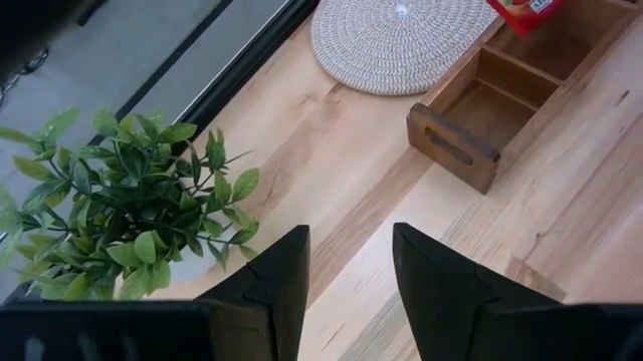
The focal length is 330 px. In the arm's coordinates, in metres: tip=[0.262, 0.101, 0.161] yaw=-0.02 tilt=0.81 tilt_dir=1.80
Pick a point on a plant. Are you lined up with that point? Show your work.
Plant: at (139, 217)
Going straight down, the gripper lands at: (389, 293)
Offset right in the image ~ -0.158 m
Offset up in the image ~ 0.043 m
Image right, in the arm's axes = (cos(yaw), sin(yaw)) = (cos(-0.02), sin(-0.02)) = (1.000, -0.020)
Image up, in the arm's axes = (-sin(yaw), cos(yaw)) = (0.020, 1.000)
Move = offset right * image right + offset up * image up = -0.158 * (1.000, -0.020) + 0.043 * (0.020, 1.000) = (-0.157, 0.046) m
New position = tip + move = (0.262, 0.101) + (-0.157, 0.046) = (0.105, 0.147) m
Length of the move = sqrt((-0.157)**2 + 0.046**2) = 0.164 m
Lined up (within 0.02 m)? 0.164 >= 0.02, so no
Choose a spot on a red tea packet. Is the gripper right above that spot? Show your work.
Red tea packet: at (525, 14)
Going straight down, the gripper lands at: (389, 293)
Offset right in the image ~ 0.117 m
Offset up in the image ~ 0.178 m
Image right, in the arm's axes = (cos(yaw), sin(yaw)) = (cos(-0.02), sin(-0.02)) = (1.000, -0.020)
Image up, in the arm's axes = (-sin(yaw), cos(yaw)) = (0.020, 1.000)
Move = offset right * image right + offset up * image up = 0.117 * (1.000, -0.020) + 0.178 * (0.020, 1.000) = (0.121, 0.176) m
New position = tip + move = (0.262, 0.101) + (0.121, 0.176) = (0.383, 0.277) m
Length of the move = sqrt(0.121**2 + 0.176**2) = 0.214 m
Lined up (within 0.02 m)? 0.214 >= 0.02, so no
